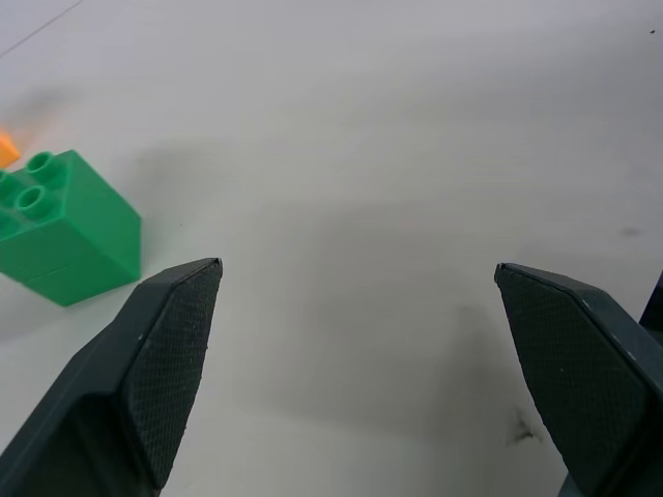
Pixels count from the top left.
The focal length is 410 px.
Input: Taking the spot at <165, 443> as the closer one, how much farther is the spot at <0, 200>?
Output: 7.0 centimeters.
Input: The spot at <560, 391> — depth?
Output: Looks like 7.4 centimeters.
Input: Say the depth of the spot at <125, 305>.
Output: Looks like 6.9 centimeters.
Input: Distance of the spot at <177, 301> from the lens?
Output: Around 7.3 centimeters.
